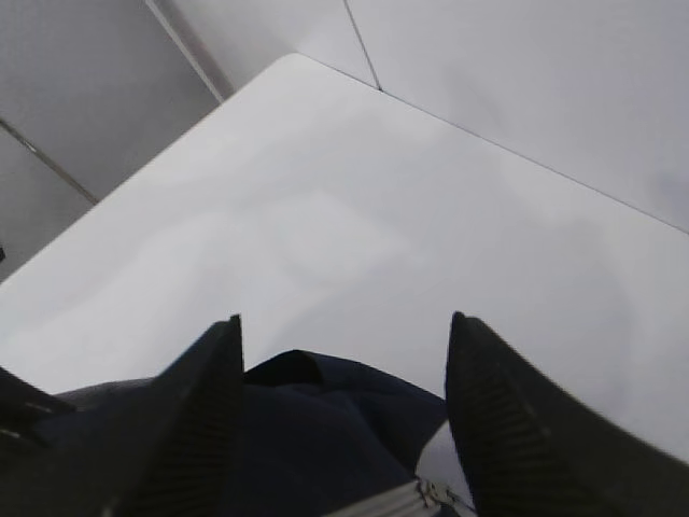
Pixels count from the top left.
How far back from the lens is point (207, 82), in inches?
About 49.3 inches
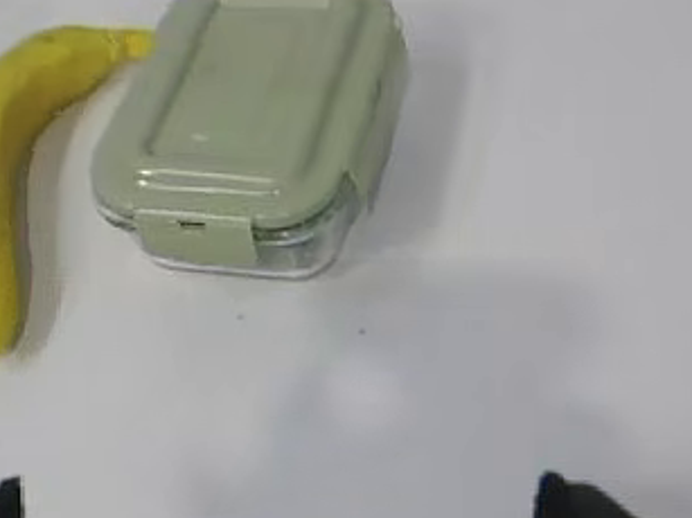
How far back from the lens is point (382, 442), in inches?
About 15.5 inches
